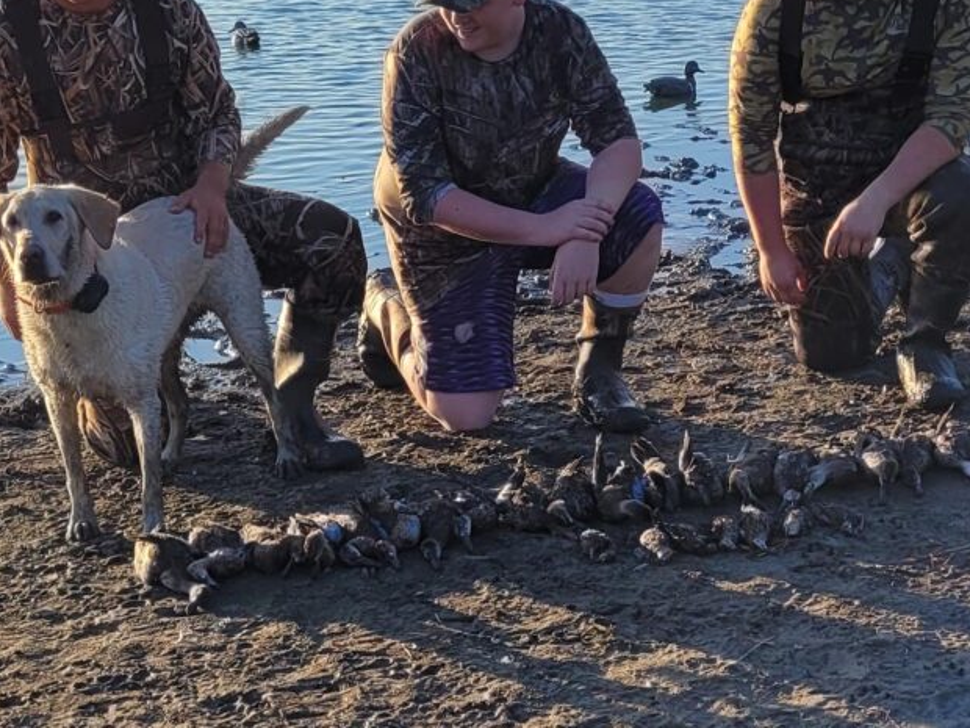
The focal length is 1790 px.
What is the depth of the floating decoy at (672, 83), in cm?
1135.2
